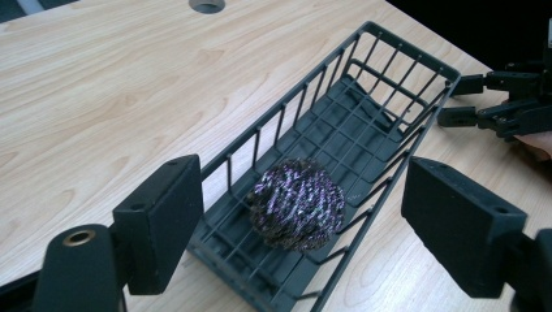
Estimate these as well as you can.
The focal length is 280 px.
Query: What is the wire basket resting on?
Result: The basket is resting on a light wood-grain tabletop.
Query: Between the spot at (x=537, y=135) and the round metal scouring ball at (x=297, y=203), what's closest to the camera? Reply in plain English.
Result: Of the spot at (x=537, y=135) and the round metal scouring ball at (x=297, y=203), the one in front from the camera's view is the round metal scouring ball at (x=297, y=203).
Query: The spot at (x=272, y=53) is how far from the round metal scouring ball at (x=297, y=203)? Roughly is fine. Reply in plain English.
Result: The direct distance between the round metal scouring ball at (x=297, y=203) and the spot at (x=272, y=53) works out to 25 cm.
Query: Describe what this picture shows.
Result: A gripper's black jaws are held over a long dark wire basket with a shiny, purplish-dark scrubber-like ball inside, on a light wood-grain table, with another black gripper-like device at the right edge.
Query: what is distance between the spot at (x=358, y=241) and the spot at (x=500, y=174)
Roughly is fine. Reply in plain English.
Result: Between the spot at (x=358, y=241) and the spot at (x=500, y=174), the distance is 27 cm.
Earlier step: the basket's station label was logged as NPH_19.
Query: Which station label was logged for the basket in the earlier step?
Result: The logged station label was NPH_19.
